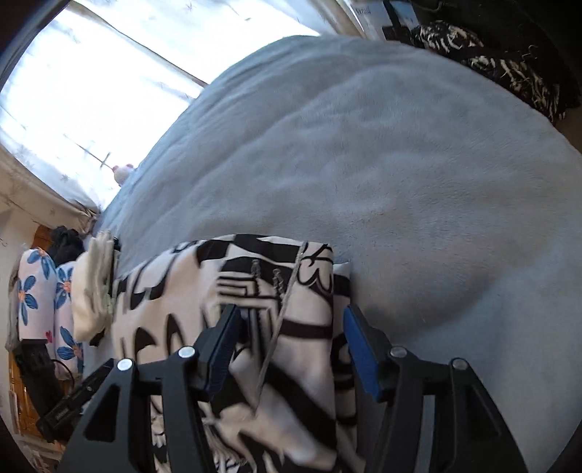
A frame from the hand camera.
1. Which is nearer to the camera, would you say: the point at (279, 216) or the garment at (291, 290)?
The garment at (291, 290)
2. Tell me the distance from the viewpoint to the point at (193, 126). No need to be exact. Say it as you would aloud.
Fifty-two centimetres
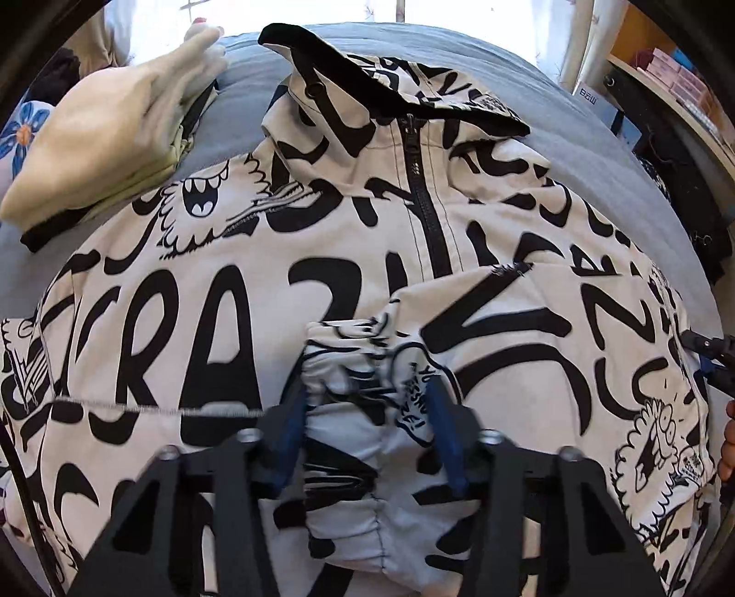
3. Which is nearer to the camera, would you say: the grey-blue bed cover at (257, 92) or the white hooded jacket at (220, 285)?
The white hooded jacket
4. Tell me the distance from the viewpoint to the point at (186, 155). No need to be exact. Say it as you would aloud.
Nineteen centimetres
